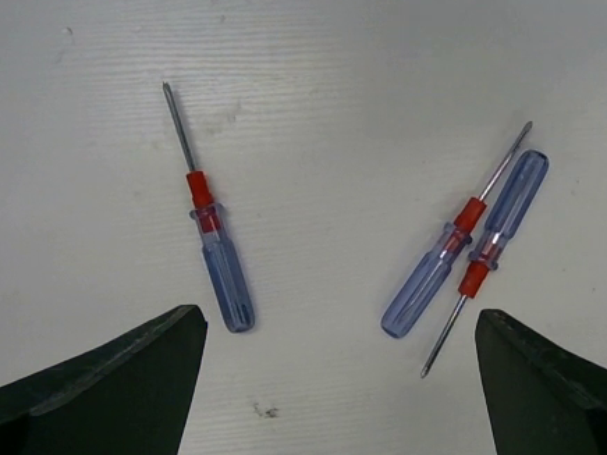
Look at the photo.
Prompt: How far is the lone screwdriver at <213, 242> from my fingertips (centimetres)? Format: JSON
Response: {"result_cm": 20.0}

